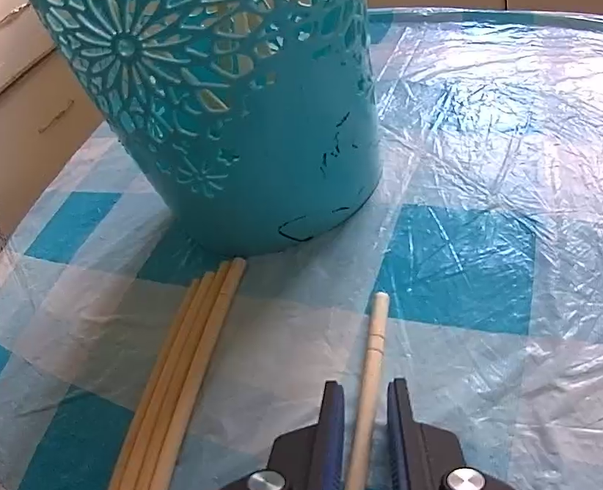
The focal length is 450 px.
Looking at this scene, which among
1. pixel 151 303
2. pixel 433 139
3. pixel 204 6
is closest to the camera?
pixel 204 6

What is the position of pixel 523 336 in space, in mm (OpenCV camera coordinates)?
(68, 28, 125)

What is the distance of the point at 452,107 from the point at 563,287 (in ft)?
0.414

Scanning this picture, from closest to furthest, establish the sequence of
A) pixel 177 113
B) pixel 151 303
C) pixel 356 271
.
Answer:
pixel 177 113
pixel 356 271
pixel 151 303

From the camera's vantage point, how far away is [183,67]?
0.120m

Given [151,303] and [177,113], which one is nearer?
[177,113]

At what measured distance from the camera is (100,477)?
131mm

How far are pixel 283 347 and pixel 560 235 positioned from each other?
109 millimetres

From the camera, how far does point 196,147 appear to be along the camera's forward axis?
144 mm

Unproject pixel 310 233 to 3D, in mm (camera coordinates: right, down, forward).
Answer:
(4, -5, 179)

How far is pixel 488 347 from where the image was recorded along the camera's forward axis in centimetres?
12.7

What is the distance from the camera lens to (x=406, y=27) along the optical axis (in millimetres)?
310

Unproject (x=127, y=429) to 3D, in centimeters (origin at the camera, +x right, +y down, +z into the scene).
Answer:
(-6.4, 6.3, 14.3)

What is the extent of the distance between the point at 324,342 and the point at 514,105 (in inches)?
6.39

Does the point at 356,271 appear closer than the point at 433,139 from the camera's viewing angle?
Yes

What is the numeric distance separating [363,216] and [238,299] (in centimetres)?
6.0

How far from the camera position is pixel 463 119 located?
21.3cm

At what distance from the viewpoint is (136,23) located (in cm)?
10.8

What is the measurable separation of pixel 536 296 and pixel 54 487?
18.6 cm

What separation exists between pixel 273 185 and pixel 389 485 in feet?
0.344

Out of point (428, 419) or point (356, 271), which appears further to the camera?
point (356, 271)

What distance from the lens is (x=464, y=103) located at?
22.3cm

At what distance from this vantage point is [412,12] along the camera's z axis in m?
0.322
